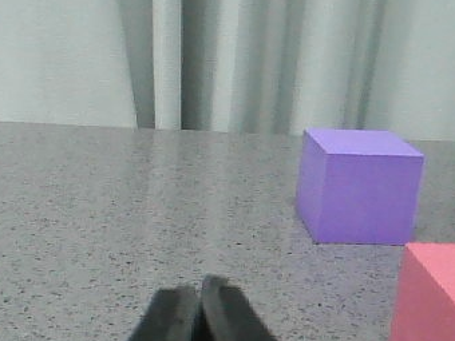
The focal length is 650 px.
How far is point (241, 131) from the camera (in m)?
0.691
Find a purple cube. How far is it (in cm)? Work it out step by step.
Location: (360, 174)
Edges: (297, 183), (417, 191)
Size in pixels = √((417 − 297)² + (191 − 183)²) = 120 px
Real size ≈ 8.1 cm
Depth = focal length × real size ÷ size in pixels = 650 × 8.1 ÷ 120 = 43.9 cm
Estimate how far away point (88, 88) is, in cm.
64.8
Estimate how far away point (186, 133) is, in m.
0.656
